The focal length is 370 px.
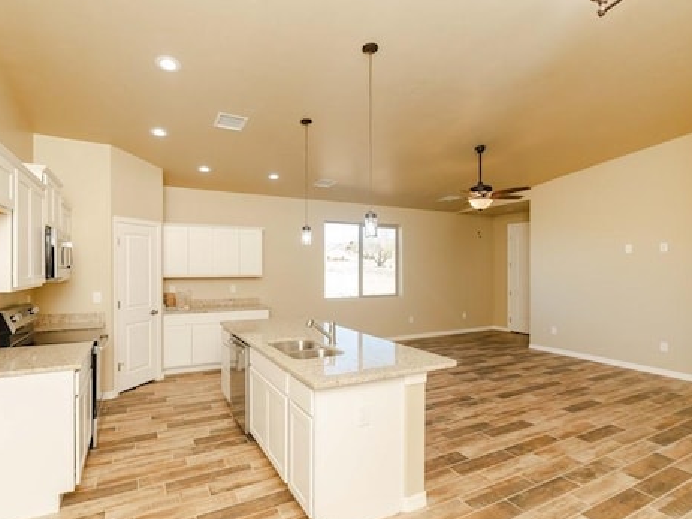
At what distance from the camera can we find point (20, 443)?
2.04m

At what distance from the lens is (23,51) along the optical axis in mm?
2633

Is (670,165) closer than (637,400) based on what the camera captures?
No

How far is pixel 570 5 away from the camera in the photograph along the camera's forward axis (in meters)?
2.65

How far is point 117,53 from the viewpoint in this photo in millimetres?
2719

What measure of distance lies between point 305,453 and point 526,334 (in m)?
7.48

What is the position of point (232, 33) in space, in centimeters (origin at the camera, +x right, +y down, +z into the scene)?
(-82, -160, 262)

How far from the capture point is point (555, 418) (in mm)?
3720

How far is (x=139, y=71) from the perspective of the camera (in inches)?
116

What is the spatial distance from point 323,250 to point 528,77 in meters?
4.33

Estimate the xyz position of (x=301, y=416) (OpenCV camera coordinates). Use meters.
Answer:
(-0.27, 0.94, 2.13)

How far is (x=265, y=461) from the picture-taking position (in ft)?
9.14

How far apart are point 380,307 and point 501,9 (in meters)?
5.57

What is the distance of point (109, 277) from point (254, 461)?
2.82 meters

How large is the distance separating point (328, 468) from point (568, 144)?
16.8 ft

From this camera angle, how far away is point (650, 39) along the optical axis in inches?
124

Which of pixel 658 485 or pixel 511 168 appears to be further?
pixel 511 168

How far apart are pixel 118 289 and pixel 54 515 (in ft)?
8.65

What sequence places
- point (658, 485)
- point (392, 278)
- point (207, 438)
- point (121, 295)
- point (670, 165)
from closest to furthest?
point (658, 485) → point (207, 438) → point (121, 295) → point (670, 165) → point (392, 278)

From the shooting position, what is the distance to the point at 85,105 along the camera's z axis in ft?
10.9

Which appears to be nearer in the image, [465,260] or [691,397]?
[691,397]

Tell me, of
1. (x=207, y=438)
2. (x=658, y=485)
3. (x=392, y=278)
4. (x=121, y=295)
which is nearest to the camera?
(x=658, y=485)

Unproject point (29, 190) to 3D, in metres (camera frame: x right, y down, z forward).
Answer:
(-2.19, -0.47, 2.42)
